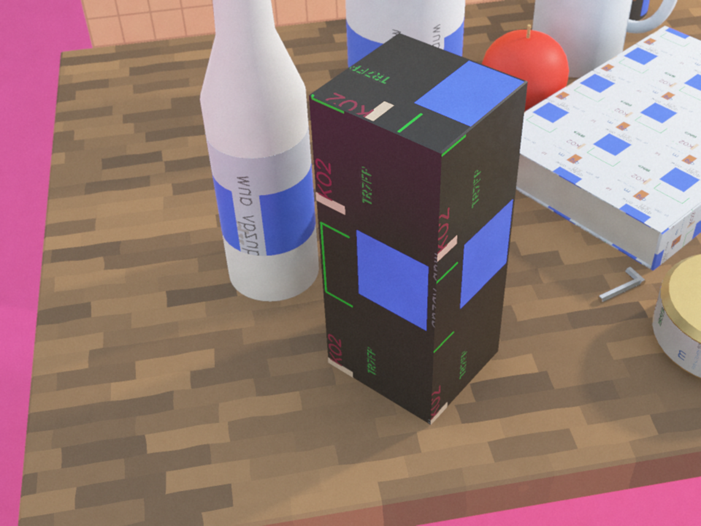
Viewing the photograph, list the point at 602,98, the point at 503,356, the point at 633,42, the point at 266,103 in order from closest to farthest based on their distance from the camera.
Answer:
the point at 266,103, the point at 503,356, the point at 602,98, the point at 633,42

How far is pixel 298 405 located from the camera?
556 millimetres

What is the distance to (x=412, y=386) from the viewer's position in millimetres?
532

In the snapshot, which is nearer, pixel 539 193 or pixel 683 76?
pixel 539 193

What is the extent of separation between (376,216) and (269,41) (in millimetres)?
120

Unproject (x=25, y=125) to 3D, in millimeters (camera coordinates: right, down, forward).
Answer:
(-643, -273, 1901)

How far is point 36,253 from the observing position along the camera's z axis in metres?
1.625

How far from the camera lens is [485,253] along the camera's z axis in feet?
1.636

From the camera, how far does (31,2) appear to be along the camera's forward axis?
7.441ft

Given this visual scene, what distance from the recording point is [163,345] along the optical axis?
0.594 m

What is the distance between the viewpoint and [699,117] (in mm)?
693

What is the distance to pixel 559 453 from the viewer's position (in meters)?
0.527

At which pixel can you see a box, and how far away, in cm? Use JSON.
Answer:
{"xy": [415, 217], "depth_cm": 44.7}

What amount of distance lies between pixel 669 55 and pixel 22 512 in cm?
57.3

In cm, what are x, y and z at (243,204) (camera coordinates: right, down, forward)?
(-6.3, -3.5, 56.5)

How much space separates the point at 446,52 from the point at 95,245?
309 millimetres

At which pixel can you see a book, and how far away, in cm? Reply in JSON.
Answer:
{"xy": [623, 149], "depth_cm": 66.9}

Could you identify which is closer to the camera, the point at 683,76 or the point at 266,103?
the point at 266,103

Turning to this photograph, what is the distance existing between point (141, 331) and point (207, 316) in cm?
4.2
